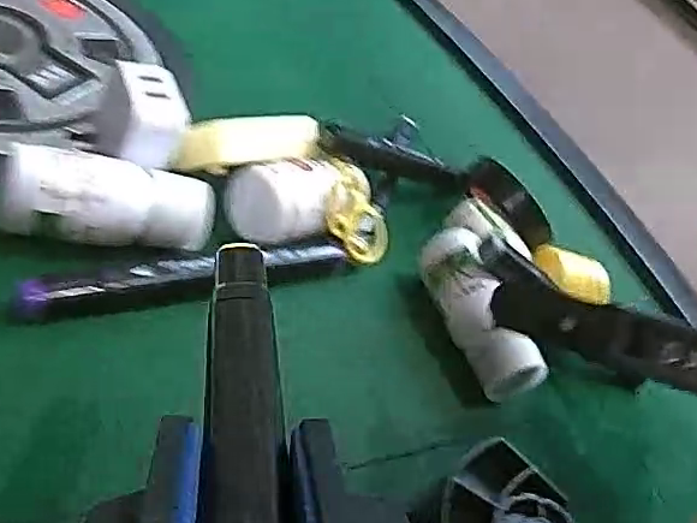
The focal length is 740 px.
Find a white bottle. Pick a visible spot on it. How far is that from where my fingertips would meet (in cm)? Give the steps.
Where the fingertips would meet: at (237, 437), depth ≈ 13.1 cm
White bottle: at (67, 194), depth ≈ 26.2 cm
Ahead = object depth − fingertip depth = 26.2 − 13.1 = 13.1 cm
Right of the fingertips ≈ -6.1 cm
Down from the fingertips ≈ -5.3 cm
Distance = √(ahead² + right² + down²) = √(13.1² + (-6.1)² + (-5.3)²) = 15.4 cm
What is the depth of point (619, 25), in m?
1.139
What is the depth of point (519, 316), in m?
0.267
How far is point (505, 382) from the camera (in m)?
0.302
